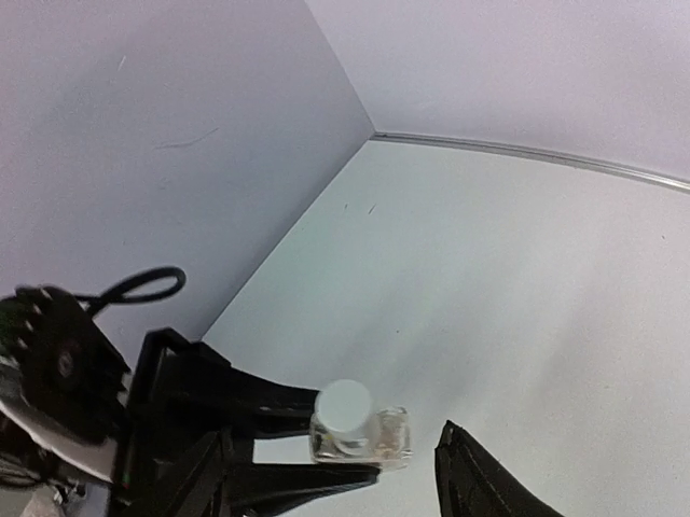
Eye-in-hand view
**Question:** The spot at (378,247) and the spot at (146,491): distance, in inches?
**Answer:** ~20.8 inches

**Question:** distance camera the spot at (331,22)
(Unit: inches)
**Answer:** ~25.5 inches

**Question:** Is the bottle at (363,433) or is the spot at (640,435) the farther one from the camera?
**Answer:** the spot at (640,435)

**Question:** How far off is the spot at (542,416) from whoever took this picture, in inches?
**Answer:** ~13.2 inches

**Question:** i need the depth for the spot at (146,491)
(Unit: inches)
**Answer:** ~4.3 inches

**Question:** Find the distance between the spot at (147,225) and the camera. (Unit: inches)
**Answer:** ~22.7 inches

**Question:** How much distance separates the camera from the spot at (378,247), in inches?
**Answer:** ~23.9 inches

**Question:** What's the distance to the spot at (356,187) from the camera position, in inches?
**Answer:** ~29.0 inches

